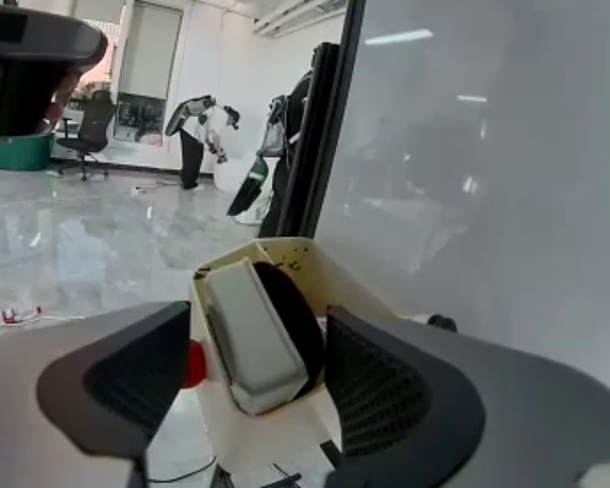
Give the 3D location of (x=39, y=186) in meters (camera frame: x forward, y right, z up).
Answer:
(2.328, -3.313, 0.522)

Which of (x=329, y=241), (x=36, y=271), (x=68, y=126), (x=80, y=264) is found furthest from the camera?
(x=68, y=126)

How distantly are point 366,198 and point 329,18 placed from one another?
3468mm

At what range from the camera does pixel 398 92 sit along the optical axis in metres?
0.158

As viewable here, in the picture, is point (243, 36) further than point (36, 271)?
Yes

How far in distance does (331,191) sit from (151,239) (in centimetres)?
236.2

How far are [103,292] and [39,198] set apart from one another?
76.42 inches

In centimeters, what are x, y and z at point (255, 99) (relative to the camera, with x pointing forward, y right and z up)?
(385.4, -77.1, 233.6)

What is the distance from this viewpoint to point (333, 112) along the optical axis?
20.7 centimetres

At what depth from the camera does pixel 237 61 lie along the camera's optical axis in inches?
135.36

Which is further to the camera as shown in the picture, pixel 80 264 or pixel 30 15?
pixel 80 264

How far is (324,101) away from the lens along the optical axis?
0.686 ft

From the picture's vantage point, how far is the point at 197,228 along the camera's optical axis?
98.19 inches

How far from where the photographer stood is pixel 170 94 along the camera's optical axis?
324.2cm

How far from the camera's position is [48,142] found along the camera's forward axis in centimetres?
261.1

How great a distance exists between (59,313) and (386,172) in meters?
1.823

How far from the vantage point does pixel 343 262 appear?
22.0 cm

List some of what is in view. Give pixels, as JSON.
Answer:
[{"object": "eraser", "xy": [251, 347]}, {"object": "cream tray", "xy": [271, 437]}]
